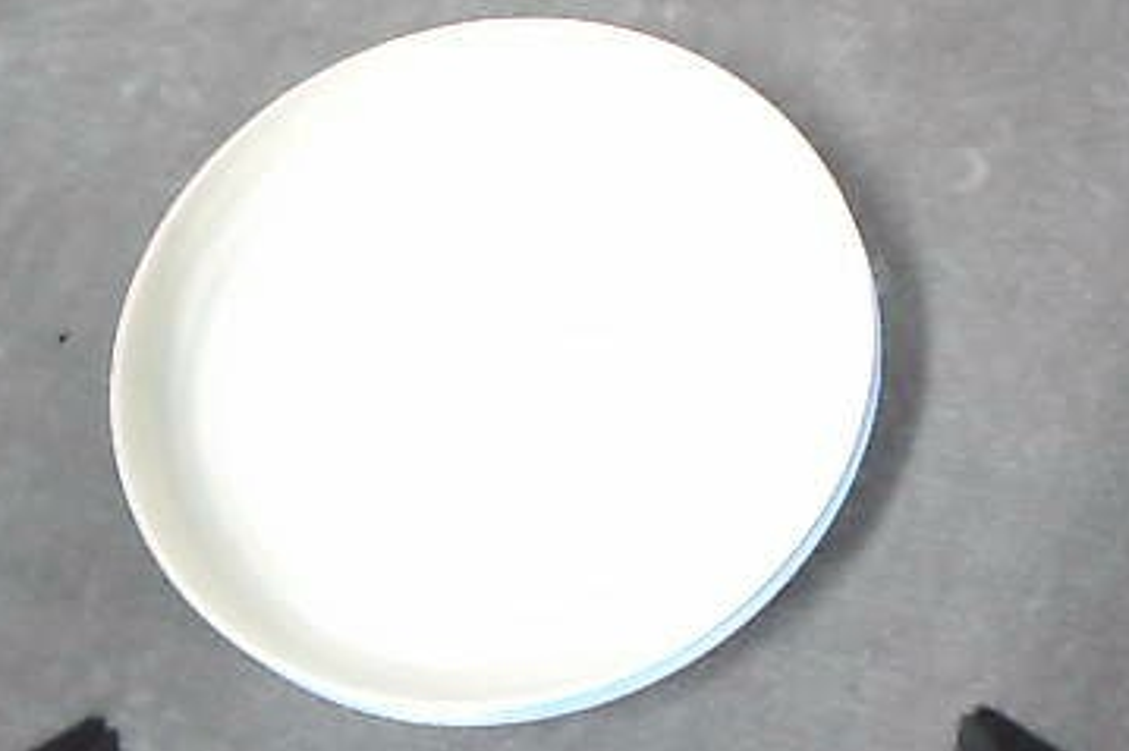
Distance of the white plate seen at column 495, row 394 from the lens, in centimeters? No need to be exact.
40 cm.
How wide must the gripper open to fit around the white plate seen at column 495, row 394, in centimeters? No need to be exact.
20 cm.
